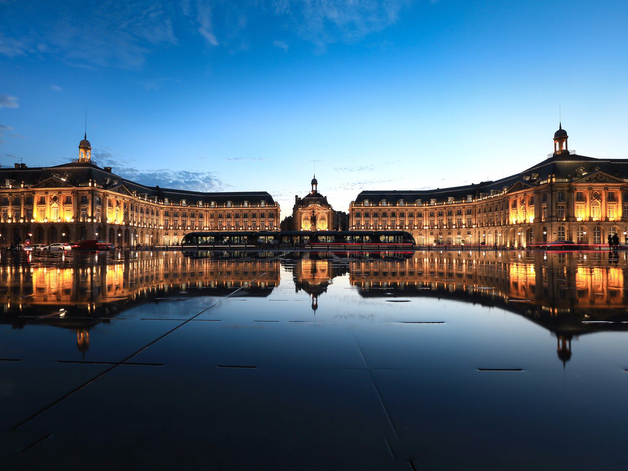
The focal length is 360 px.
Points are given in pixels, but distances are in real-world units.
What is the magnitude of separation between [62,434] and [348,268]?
54.4 feet

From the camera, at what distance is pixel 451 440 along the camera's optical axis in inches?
106

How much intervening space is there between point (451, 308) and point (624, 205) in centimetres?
9961

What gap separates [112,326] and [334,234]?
217 ft

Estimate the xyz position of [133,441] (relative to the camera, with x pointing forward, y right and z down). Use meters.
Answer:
(2.58, -1.32, 1.51)

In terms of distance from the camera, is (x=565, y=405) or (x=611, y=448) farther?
(x=565, y=405)

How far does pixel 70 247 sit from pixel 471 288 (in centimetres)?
6799

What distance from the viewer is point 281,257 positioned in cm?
3369

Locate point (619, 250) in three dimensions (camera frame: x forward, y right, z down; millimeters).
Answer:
(58665, 48342, 2471)

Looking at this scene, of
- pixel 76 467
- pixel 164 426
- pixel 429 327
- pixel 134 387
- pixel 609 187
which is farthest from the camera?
pixel 609 187

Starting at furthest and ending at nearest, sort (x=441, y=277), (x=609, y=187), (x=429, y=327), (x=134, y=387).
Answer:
1. (x=609, y=187)
2. (x=441, y=277)
3. (x=429, y=327)
4. (x=134, y=387)

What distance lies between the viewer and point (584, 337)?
5.55 m

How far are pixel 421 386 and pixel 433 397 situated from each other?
267mm

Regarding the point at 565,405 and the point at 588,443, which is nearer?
the point at 588,443

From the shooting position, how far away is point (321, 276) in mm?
15042

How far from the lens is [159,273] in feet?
52.3

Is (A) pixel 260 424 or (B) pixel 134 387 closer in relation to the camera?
(A) pixel 260 424

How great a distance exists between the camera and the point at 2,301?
822 cm

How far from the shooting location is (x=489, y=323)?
6.56 meters

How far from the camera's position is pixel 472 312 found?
749cm

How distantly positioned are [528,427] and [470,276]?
44.5 feet

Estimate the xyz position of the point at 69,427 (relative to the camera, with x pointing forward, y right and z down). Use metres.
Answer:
(2.74, -1.92, 1.50)

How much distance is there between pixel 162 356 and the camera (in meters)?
4.52
